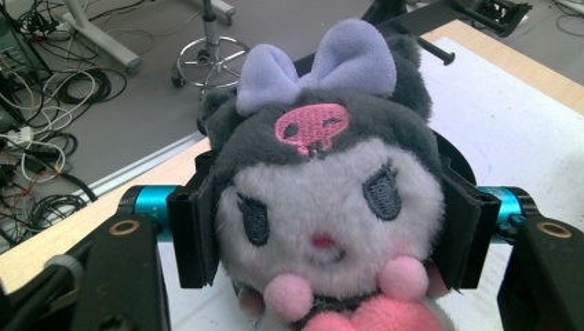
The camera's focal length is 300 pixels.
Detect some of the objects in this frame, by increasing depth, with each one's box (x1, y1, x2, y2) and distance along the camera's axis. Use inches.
1. black cable: [23, 194, 87, 237], 36.9 in
2. black cable: [61, 172, 98, 201], 38.9 in
3. white cable: [0, 134, 66, 182], 41.2 in
4. black cable: [40, 131, 79, 157], 43.7 in
5. black cable: [55, 69, 112, 105], 49.6 in
6. black cable: [36, 39, 98, 65], 53.0 in

